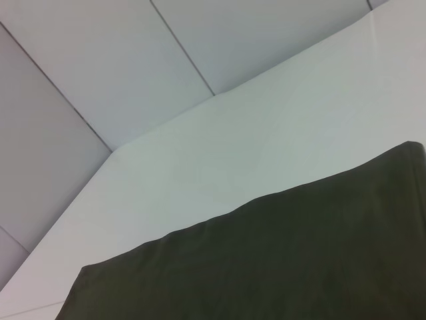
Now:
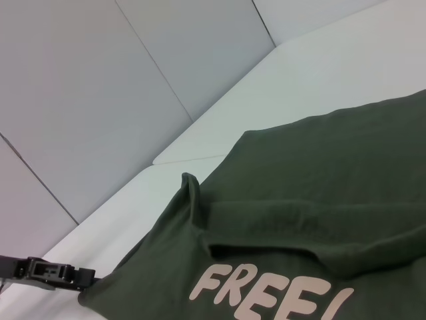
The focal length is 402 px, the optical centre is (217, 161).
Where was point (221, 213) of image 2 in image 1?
out of view
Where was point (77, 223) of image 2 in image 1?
out of view
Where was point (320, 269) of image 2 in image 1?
out of view
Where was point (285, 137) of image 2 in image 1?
[123, 272]
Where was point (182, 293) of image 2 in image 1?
out of view
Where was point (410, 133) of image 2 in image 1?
[236, 261]
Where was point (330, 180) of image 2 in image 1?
out of view
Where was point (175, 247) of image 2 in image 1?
out of view
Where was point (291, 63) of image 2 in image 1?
[127, 171]
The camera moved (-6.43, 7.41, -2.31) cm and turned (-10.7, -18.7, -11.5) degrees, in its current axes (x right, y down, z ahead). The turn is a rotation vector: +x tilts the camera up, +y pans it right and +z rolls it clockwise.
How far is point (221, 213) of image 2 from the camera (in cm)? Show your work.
Match in image 1: out of view, so can't triangulate
Depth ≈ 51.0 cm
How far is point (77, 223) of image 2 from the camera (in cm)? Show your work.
Match in image 1: out of view, so can't triangulate
Depth ≈ 85.4 cm
